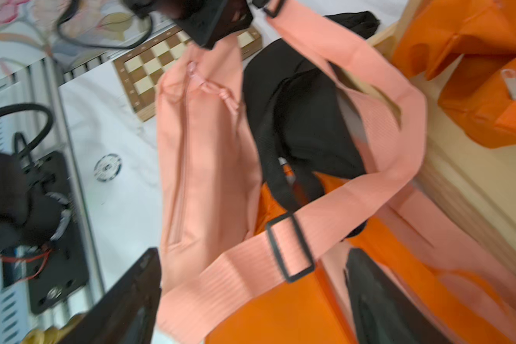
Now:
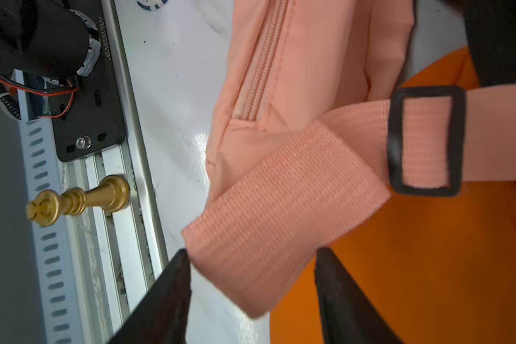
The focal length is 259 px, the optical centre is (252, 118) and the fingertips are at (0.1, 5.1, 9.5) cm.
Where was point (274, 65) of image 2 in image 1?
[184, 210]
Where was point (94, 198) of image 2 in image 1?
[65, 332]
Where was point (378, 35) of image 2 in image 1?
[248, 170]
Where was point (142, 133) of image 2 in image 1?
[102, 272]
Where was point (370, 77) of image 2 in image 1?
[247, 194]
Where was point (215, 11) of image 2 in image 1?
[149, 173]
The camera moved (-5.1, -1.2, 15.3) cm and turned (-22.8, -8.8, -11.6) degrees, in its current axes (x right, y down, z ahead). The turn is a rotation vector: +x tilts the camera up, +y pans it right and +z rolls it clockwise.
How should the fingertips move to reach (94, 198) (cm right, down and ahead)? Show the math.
Match in image 1: (65, 332)
Lens distortion: small, but non-square pixels can throw off triangulation
Estimated depth ≈ 20.4 cm
Right of the camera ≈ -12.5 cm
Down from the camera ≈ 5.9 cm
From the fingertips = (right, down, depth) - fingertips = (-12.5, 5.9, 20.4) - (0.1, 5.1, 9.5) = (-12.6, 0.8, 10.9) cm
Would closing now pinch that exact spot? no
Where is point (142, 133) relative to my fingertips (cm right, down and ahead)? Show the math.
Match in image 1: (102, 272)
Lens distortion: small
With the camera's turn undone = (102, 272) rotated by (22.8, 8.8, 11.6) degrees = (151, 126)
Shift in x = 151 - 142 = 9 px, too small to triangulate
Estimated depth ≈ 23.7 cm
Right of the camera = (x - centre x) * depth / focal length = (142 - 252) * 23.7 / 259 = -10.1 cm
Down from the camera = (y - centre y) * depth / focal length = (133 - 118) * 23.7 / 259 = 1.4 cm
From the fingertips = (right, down, depth) - fingertips = (-10.1, 1.4, 23.7) - (0.1, 5.1, 9.5) = (-10.2, -3.7, 14.2) cm
Would closing now pinch that exact spot? no
